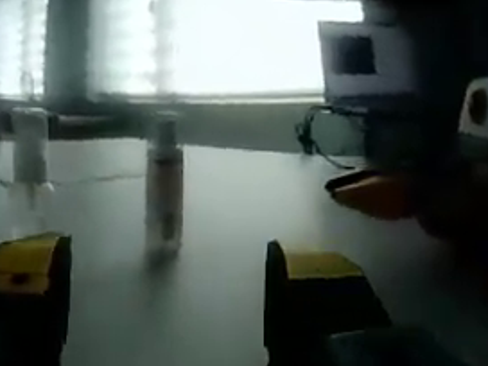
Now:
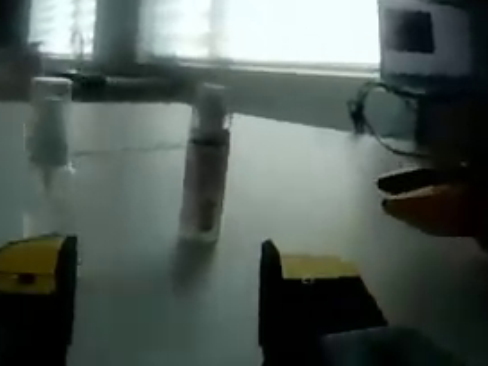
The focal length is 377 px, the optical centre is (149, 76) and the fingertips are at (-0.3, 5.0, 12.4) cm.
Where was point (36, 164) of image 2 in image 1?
[20, 182]
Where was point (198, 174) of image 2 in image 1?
[159, 191]
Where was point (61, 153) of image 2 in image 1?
[43, 171]
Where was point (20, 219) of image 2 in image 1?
[9, 231]
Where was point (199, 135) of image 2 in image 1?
[157, 156]
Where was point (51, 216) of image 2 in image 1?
[35, 229]
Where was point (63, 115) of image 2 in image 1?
[42, 137]
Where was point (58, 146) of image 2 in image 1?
[40, 164]
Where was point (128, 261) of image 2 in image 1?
[102, 271]
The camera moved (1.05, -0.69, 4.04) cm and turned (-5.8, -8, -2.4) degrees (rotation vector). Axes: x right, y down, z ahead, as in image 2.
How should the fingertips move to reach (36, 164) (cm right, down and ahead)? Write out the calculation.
In image 1: (20, 182)
Lens distortion: too large to triangulate
Depth by eye ≈ 20.7 cm
Right of the camera ≈ -6.5 cm
Down from the camera ≈ 5.1 cm
From the fingertips = (right, down, depth) − fingertips = (-6.5, 5.1, 20.7) − (-0.3, 5.0, 12.4) = (-6.2, 0.1, 8.3) cm
If I closed now, would that point be between the fingertips? no
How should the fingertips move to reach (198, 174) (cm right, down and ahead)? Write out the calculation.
In image 1: (159, 191)
Lens distortion: small
Corrected for the turn = (159, 191) rotated by (5.8, 8, 2.4) degrees = (207, 153)
Disparity in y = 153 − 174 = -21 px
Pixels from centre = 153 − 76 = 77 px
Depth = (focal length × move down − pixels from centre × move ahead) / disparity = (377 × (-0.69) − 77 × 4.04) / (-21) = (-260.13 − 311.08) / (-21) = -571.21 / (-21) = 27.2 cm
Right of the camera ≈ 3.7 cm
Down from the camera ≈ 7.3 cm
From the fingertips = (right, down, depth) − fingertips = (3.7, 7.3, 27.2) − (-0.3, 5.0, 12.4) = (4.0, 2.3, 14.8) cm
If I closed now, would that point be between the fingertips? no
